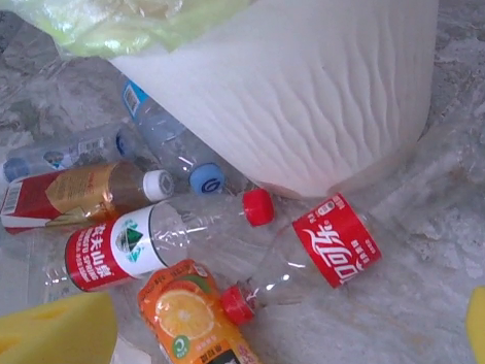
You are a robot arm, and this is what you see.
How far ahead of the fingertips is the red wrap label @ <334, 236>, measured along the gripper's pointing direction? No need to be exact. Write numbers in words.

Seventeen centimetres.

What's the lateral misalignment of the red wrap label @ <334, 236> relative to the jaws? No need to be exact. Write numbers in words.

Three centimetres right.

